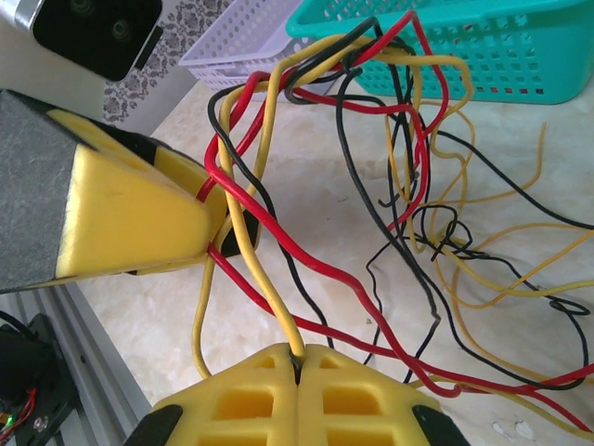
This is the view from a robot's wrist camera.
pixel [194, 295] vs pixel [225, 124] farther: pixel [194, 295]
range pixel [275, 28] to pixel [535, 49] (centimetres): 50.6
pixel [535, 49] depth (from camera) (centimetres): 22.2
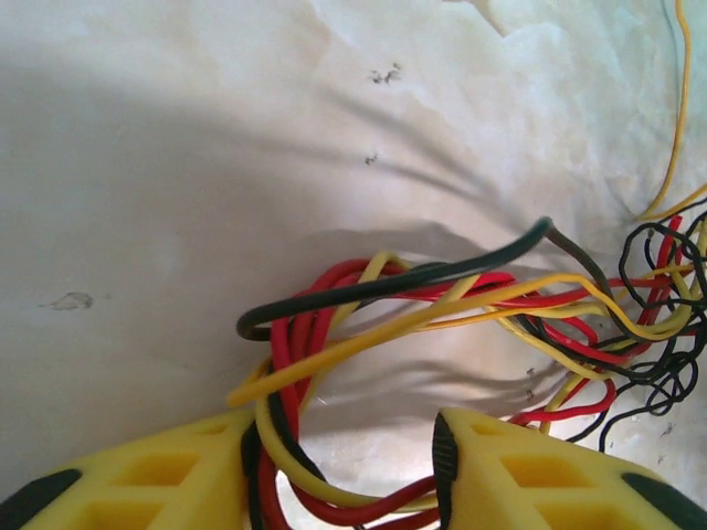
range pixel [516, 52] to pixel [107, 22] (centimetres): 11.5
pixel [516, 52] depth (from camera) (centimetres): 13.4
